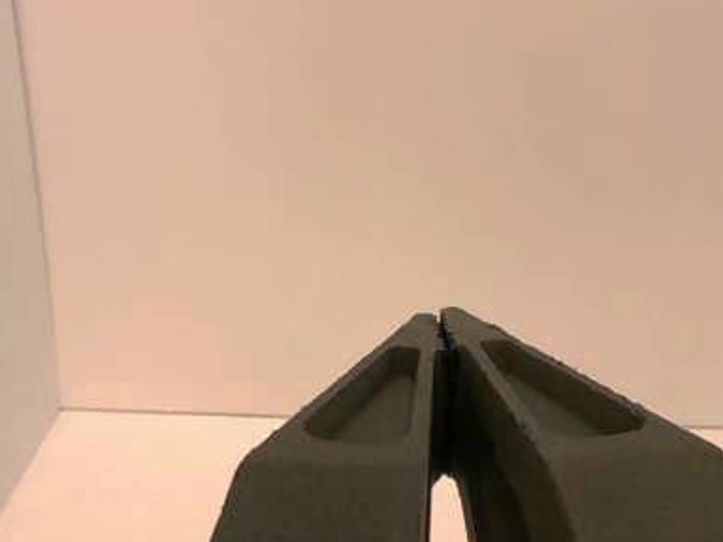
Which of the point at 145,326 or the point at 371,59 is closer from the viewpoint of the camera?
the point at 371,59

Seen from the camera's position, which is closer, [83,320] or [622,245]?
[622,245]

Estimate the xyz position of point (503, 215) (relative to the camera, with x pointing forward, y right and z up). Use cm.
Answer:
(62.8, 11.0, 4.3)

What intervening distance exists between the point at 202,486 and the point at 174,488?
0.02 meters

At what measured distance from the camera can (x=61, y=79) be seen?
605 millimetres

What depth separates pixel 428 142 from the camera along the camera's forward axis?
0.60 meters

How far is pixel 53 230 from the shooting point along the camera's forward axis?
66.2cm

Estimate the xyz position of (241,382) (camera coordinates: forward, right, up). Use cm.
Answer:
(71.3, -10.2, -9.5)

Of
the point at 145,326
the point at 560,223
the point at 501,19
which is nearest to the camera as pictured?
the point at 501,19

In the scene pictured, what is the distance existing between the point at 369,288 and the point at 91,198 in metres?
0.23

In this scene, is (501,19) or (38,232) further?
(38,232)

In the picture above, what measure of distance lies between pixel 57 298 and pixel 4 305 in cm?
7.7

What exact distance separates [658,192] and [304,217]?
27.3 cm

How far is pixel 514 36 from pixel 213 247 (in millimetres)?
286

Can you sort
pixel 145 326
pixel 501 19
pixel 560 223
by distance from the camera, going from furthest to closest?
pixel 145 326
pixel 560 223
pixel 501 19

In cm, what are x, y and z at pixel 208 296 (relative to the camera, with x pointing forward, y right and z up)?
(67.8, -12.5, -2.0)

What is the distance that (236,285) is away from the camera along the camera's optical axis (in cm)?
67.1

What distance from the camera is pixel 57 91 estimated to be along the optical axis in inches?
23.99

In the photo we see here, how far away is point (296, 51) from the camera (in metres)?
0.58

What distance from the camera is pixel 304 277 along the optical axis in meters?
0.66

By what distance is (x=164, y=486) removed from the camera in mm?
654

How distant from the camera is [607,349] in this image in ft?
2.21

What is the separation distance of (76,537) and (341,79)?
38.4 cm
